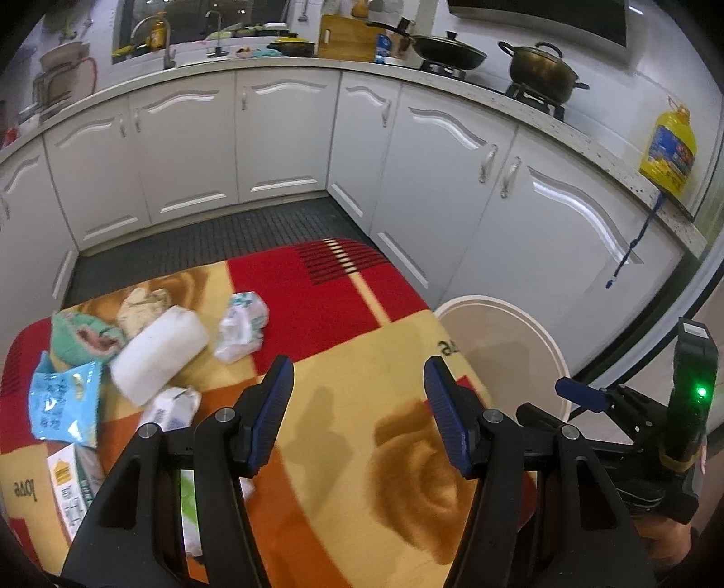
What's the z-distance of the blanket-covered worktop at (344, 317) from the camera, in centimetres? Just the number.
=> 27.5
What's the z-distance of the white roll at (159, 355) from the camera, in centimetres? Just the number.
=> 16.4
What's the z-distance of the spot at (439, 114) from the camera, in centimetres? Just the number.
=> 63.9
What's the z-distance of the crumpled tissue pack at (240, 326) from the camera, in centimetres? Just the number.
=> 20.3
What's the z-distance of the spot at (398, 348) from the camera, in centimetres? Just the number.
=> 25.7
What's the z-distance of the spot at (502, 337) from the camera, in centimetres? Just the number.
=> 45.8
